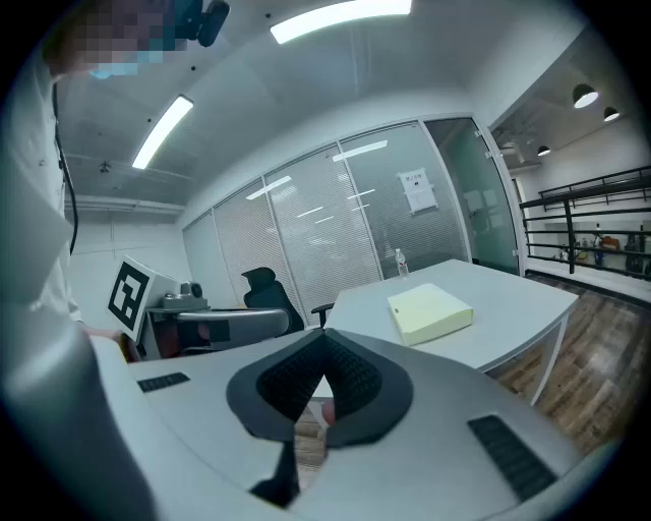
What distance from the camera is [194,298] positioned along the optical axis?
147 mm

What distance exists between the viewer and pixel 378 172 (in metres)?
1.575

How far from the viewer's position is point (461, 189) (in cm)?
143.0

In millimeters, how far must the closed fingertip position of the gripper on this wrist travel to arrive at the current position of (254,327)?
64

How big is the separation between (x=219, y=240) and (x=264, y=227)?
3.079 feet

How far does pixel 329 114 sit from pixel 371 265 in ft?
6.739

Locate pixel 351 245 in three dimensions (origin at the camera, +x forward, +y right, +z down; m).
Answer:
(1.731, 0.283, -0.130)

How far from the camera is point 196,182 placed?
2197mm

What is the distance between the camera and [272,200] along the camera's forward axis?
1.898 metres

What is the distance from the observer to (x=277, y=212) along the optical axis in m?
1.897

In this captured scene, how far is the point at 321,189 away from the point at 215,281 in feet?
7.531

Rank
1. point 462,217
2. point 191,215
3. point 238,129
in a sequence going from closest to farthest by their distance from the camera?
point 462,217
point 238,129
point 191,215

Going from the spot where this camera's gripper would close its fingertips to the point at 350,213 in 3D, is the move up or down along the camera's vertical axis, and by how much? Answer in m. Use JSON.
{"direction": "up", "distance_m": 0.553}

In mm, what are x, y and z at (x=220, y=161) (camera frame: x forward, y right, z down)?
(2030, -1793, -1616)

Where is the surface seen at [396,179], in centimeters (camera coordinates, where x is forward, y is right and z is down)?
(154.2, 78.6, -87.8)

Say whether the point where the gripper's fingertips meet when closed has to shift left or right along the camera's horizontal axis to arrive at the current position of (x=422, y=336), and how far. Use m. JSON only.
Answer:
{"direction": "right", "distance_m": 0.307}

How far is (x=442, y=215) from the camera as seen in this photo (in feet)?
4.806

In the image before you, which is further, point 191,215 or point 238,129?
point 191,215

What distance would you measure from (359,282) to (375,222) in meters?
0.712

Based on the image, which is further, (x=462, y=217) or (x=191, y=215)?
(x=191, y=215)

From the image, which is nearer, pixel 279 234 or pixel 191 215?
pixel 279 234

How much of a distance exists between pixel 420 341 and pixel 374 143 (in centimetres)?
199.4

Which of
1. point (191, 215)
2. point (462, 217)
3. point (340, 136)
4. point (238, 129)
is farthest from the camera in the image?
point (191, 215)

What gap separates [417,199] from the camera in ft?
4.963

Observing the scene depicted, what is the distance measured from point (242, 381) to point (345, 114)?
245.9cm

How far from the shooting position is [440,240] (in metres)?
1.507

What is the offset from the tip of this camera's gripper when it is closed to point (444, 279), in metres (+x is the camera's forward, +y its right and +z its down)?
(0.693, 0.724, 0.083)
